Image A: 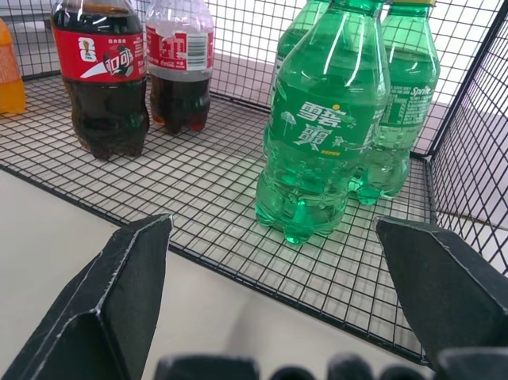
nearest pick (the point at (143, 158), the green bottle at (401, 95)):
green bottle at (401, 95)
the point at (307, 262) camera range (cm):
20.9
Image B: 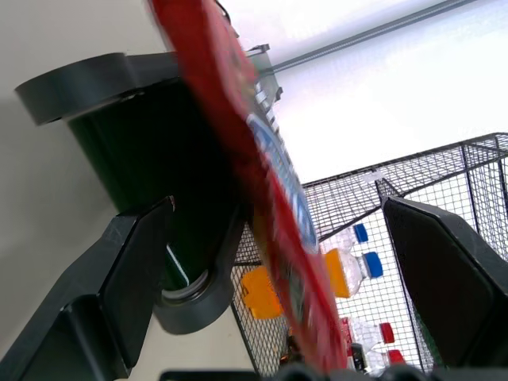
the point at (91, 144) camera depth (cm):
10.6
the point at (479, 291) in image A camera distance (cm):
6.2
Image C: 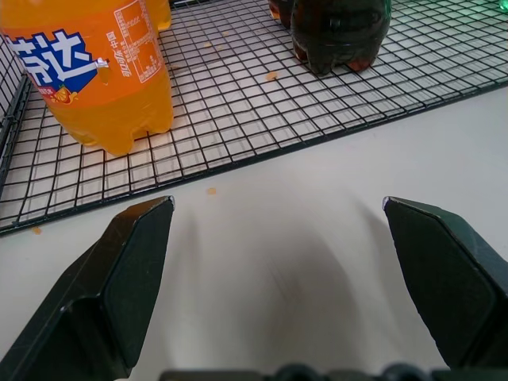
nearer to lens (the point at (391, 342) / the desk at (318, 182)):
point at (391, 342)
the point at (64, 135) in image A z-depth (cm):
30.4
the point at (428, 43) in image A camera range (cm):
22.3
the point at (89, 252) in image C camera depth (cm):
6.9
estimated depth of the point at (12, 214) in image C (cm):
15.7
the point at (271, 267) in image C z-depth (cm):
12.6
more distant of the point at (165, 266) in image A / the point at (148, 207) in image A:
point at (148, 207) in image A
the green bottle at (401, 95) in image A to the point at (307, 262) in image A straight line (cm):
13.6
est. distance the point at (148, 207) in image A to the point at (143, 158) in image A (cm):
7.8
